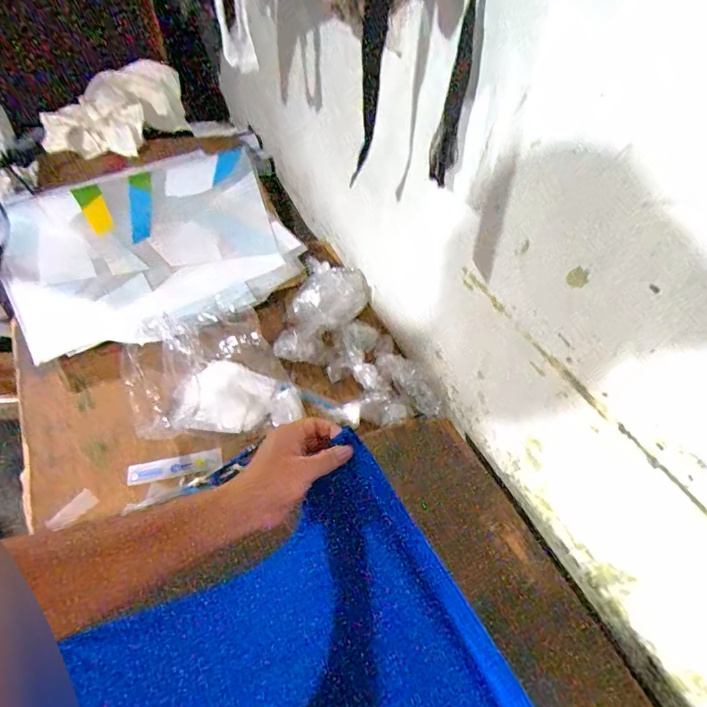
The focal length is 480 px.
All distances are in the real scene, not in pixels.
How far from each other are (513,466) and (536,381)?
158 millimetres

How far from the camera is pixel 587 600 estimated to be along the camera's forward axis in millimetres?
585

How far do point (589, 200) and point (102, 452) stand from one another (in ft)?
2.255

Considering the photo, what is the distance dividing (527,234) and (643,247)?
12.8cm

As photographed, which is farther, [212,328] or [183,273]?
[183,273]

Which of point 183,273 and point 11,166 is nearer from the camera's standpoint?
point 183,273

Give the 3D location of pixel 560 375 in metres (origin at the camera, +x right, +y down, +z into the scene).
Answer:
(0.221, 0.023, 0.507)

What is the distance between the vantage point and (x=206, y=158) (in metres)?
1.061

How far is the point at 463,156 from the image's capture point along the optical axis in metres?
0.539

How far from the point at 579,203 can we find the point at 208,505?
0.424m

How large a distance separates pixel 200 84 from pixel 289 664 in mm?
1345

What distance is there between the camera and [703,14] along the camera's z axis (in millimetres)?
374

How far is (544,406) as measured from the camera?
546 millimetres

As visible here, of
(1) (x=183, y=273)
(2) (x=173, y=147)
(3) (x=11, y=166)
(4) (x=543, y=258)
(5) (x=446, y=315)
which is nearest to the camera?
(4) (x=543, y=258)

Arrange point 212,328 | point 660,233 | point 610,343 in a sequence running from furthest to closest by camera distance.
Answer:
point 212,328
point 610,343
point 660,233

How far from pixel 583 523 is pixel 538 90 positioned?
468mm

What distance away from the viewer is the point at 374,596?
48.1 centimetres

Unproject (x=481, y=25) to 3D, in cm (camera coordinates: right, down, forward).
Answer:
(11.9, -30.6, 44.4)

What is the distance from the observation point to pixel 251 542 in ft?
1.501

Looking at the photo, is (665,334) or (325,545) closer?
(665,334)

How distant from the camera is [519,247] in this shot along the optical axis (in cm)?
50.2

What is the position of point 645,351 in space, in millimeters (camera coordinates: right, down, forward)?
(245, -2, 400)

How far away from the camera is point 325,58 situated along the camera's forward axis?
793 mm
